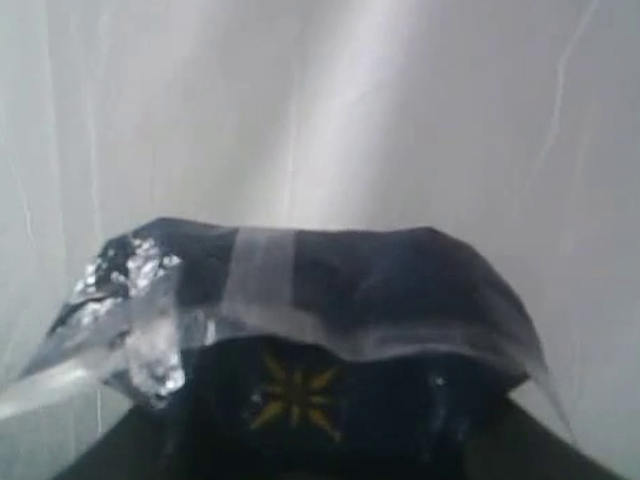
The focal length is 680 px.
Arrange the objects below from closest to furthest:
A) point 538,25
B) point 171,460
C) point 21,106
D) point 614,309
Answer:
point 171,460, point 538,25, point 614,309, point 21,106

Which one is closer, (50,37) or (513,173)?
(513,173)

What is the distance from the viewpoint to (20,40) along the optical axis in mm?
646

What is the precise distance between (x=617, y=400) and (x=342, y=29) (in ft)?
1.279

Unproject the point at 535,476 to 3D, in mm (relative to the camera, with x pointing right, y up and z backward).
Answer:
(23, -25, -74)

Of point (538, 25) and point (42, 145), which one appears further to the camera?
point (42, 145)

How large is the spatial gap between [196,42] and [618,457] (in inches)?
20.42

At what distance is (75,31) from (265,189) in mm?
232

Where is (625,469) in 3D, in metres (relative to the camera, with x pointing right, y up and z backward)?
(0.266, -0.199, -0.617)

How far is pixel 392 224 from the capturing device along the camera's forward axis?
0.602 metres

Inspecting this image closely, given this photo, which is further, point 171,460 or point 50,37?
point 50,37

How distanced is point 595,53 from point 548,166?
0.300 ft

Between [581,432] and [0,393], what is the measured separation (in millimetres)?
667

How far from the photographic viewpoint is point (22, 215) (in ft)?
2.409

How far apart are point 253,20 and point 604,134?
0.297 meters

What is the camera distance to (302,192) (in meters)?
0.618

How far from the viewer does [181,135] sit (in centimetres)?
63.5

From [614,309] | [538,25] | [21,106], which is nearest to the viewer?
[538,25]

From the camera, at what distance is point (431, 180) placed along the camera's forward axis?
57.6 cm

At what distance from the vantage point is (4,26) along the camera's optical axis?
645mm

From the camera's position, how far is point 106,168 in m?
0.676

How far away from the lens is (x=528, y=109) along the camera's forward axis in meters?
0.530

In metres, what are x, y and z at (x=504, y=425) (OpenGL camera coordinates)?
(0.023, -0.023, -0.086)
